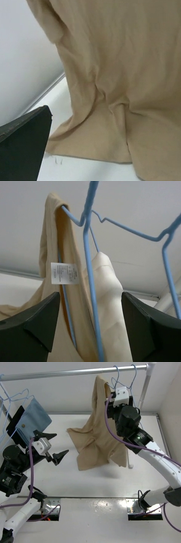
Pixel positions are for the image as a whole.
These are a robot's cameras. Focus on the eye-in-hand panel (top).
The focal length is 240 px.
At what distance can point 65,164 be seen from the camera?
2.002 feet

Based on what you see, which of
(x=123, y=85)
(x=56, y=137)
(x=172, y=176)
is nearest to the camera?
(x=172, y=176)

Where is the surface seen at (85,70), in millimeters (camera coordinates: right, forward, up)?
(-12, 610, 49)

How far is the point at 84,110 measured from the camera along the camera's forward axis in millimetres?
678

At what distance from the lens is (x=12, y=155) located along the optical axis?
109 mm

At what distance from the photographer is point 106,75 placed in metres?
0.592

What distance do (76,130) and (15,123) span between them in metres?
0.551

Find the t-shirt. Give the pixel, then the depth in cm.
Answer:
(140, 39), 46.9 cm

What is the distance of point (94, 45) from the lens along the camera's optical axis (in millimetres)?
524

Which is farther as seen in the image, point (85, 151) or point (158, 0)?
point (85, 151)

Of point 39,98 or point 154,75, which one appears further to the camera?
point 39,98

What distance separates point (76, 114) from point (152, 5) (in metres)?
0.378

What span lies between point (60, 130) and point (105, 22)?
1.107ft

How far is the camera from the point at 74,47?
573 millimetres

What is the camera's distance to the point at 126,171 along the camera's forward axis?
53.6 centimetres

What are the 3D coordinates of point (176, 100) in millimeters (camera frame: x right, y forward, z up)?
(205, 552, -23)

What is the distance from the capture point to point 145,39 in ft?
1.521

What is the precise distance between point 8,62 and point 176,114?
50.7 centimetres
